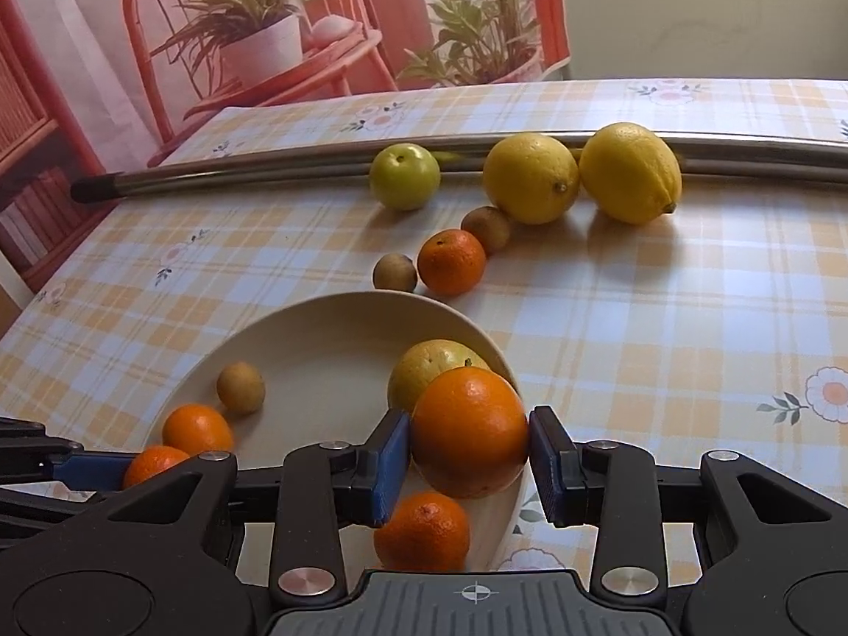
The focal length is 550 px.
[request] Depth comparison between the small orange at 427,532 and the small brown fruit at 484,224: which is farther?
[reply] The small brown fruit
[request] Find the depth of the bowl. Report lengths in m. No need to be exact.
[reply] Roughly 0.29 metres
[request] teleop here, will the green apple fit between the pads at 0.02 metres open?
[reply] No
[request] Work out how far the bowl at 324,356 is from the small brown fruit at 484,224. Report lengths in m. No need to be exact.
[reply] Roughly 0.12 metres
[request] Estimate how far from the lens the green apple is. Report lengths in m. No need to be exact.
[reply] Roughly 0.36 metres
